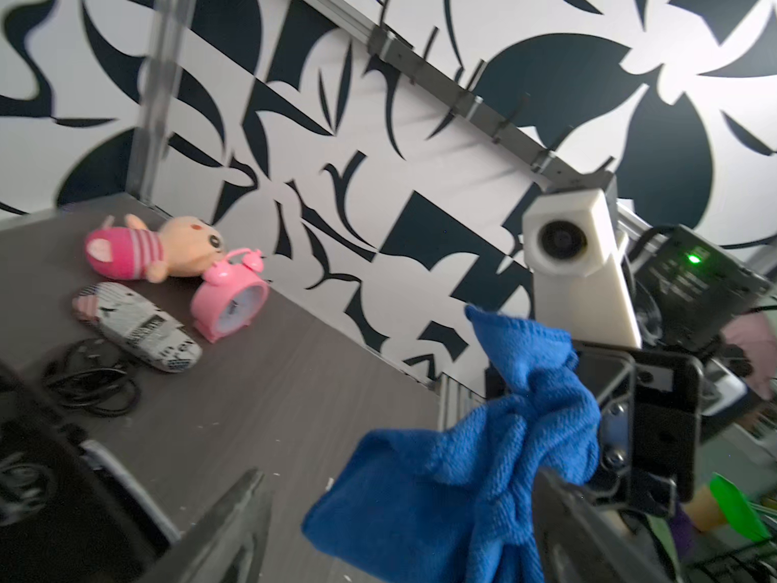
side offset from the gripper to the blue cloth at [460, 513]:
23 mm right
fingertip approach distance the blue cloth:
12 mm
